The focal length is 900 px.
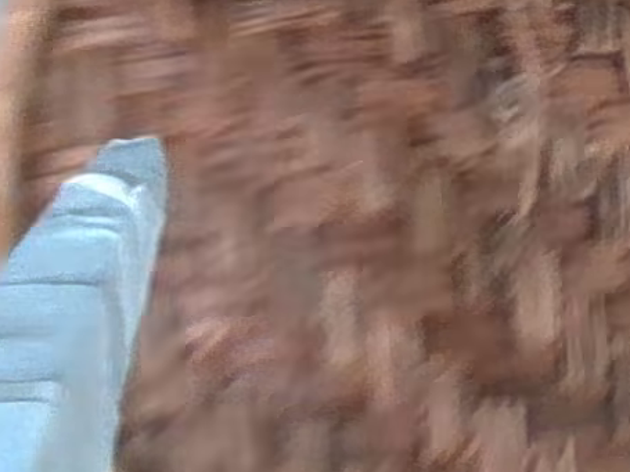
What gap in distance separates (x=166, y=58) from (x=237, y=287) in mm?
65

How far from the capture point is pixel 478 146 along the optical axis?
0.25 metres

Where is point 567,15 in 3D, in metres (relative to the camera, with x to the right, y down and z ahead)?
(0.073, -0.064, 0.256)

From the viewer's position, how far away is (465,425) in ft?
0.82

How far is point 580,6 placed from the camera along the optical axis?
25.6cm

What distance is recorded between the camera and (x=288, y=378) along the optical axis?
0.25m

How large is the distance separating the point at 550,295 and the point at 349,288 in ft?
0.19

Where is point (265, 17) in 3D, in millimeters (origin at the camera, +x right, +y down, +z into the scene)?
(-14, -61, 249)

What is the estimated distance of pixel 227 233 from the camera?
24.6 centimetres

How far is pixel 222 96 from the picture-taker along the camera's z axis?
24.7 centimetres

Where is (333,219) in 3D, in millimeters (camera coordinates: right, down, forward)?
(5, -5, 248)

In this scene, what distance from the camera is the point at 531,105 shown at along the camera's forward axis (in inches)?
10.01

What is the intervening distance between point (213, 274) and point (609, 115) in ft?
0.40

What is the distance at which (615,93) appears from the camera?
25.7 cm

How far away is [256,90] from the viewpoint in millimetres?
248

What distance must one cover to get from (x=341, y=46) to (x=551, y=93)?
6.2 centimetres

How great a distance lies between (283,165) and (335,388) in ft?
0.20

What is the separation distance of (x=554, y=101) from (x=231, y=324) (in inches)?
4.37
